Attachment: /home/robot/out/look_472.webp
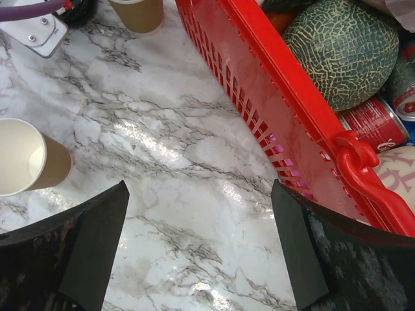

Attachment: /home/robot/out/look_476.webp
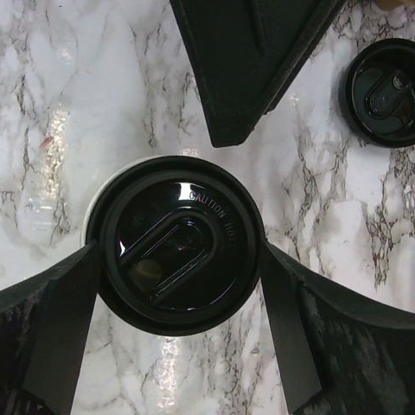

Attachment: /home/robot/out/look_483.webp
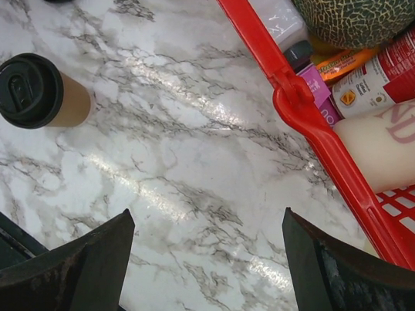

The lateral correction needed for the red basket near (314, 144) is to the right.
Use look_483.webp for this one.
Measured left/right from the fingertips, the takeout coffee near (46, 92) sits 190 mm left.
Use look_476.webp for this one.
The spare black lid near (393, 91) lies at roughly 294 mm from the camera.
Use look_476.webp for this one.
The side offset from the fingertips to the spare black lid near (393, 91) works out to 184 mm right.
